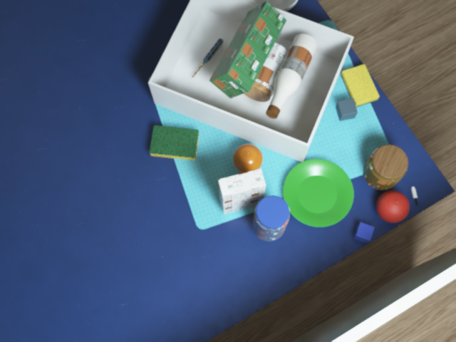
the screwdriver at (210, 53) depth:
1.54 m
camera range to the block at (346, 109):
1.46 m
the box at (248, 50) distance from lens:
1.36 m
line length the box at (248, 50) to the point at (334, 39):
0.24 m
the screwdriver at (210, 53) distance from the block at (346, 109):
0.37 m
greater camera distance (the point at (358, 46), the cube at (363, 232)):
The point at (358, 46)
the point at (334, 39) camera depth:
1.47 m
